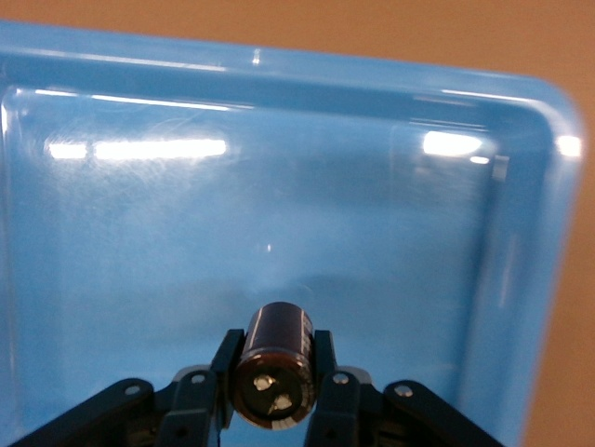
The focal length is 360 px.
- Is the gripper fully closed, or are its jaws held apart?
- Held apart, around an object.
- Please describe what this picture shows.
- A black gripper holds a dark cylindrical component with two metal terminals above a shiny blue tray, which rests on an orange-brown surface.
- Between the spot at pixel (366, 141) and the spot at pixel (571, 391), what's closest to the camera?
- The spot at pixel (366, 141)
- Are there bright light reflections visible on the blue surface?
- Yes, bright reflections are visible on the blue surface.
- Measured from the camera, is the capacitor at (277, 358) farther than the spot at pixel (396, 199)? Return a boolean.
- False
